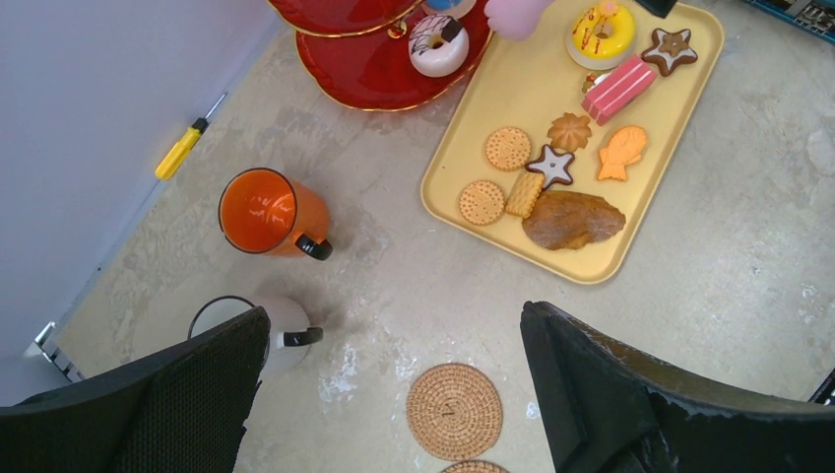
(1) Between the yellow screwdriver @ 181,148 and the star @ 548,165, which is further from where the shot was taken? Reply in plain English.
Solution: It's the yellow screwdriver.
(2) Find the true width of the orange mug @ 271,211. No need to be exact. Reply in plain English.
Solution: My estimate is 11 centimetres.
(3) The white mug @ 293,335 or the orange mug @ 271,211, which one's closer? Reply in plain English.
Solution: It looks like the white mug is nearer.
